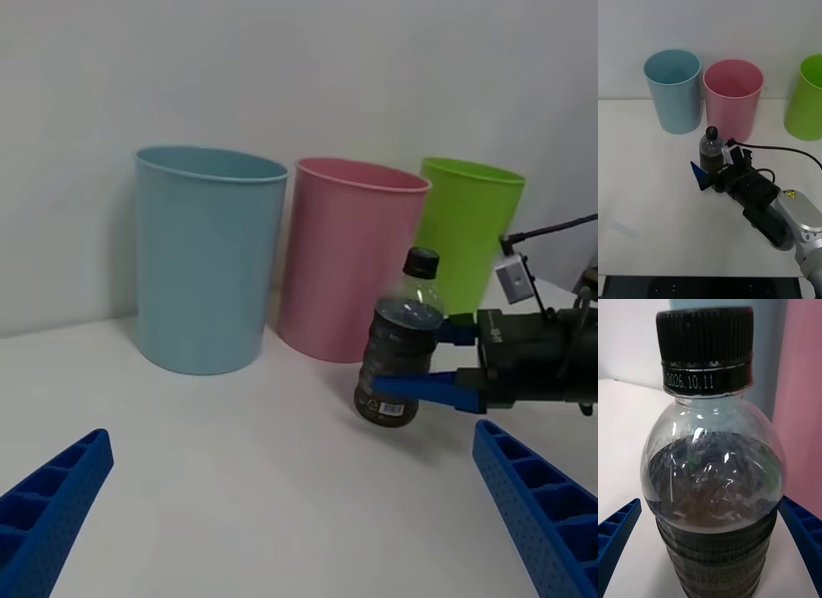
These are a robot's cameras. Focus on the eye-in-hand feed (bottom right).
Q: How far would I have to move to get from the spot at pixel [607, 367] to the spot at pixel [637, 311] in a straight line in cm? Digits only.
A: 29.4
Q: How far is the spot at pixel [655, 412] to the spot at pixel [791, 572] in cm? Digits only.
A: 39.8
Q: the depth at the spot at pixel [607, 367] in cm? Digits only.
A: 68.0
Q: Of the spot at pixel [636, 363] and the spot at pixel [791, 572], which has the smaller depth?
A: spot at pixel [791, 572]
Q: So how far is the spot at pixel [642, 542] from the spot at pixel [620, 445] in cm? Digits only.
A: 20.4
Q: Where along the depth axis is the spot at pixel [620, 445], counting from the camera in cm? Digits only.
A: 33.5
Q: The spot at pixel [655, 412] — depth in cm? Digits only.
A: 44.1
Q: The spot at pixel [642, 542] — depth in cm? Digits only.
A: 18.5
